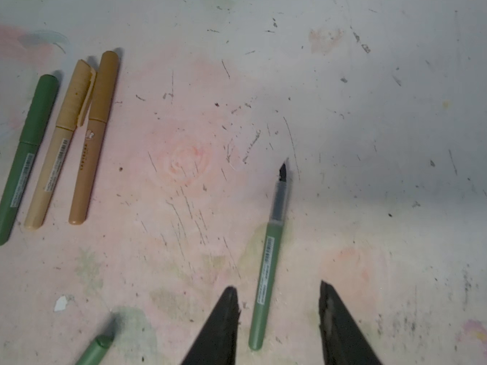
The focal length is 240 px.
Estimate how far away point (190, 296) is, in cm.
18.5
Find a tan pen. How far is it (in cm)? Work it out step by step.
Location: (104, 88)
Edges: (76, 224), (111, 51)
Apparent size = √((111 - 76)² + (224 - 51)²) = 177 px
Real size ≈ 13.8 cm
Depth = focal length × real size / apparent size = 240 × 13.8 / 177 = 18.7 cm
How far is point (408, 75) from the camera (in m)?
0.199
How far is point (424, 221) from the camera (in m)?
0.180
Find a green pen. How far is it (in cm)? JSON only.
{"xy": [48, 84], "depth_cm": 21.4}
